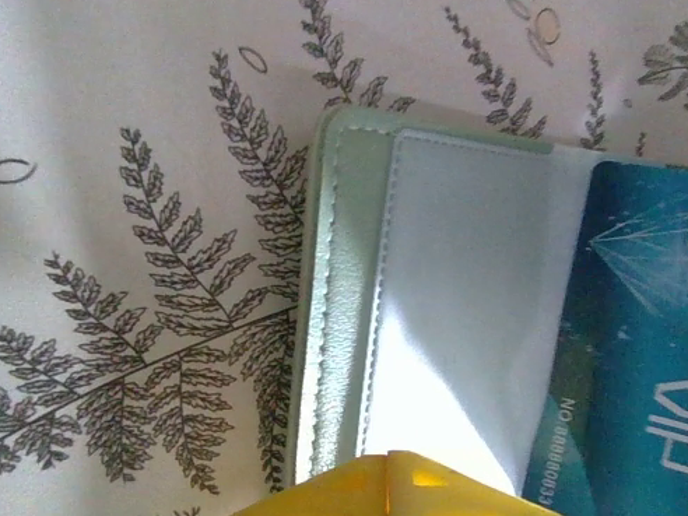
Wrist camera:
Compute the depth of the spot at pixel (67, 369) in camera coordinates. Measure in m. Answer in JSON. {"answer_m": 0.082}
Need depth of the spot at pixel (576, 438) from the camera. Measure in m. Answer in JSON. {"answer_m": 0.120}
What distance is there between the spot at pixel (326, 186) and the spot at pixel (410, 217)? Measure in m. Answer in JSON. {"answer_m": 0.017}
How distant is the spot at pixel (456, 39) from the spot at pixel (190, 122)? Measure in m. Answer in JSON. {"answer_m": 0.055}
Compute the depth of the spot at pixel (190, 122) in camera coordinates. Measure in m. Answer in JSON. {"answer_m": 0.086}
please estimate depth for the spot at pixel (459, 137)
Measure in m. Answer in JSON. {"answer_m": 0.102}
